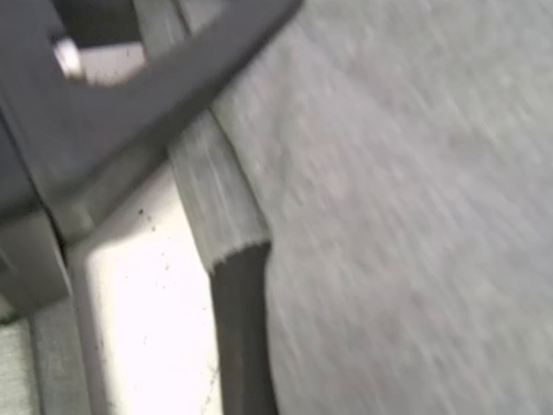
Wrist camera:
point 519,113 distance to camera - 9.1 cm
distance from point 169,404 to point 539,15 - 12.7 cm
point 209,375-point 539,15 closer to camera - point 539,15
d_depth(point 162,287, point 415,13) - 4.1 cm
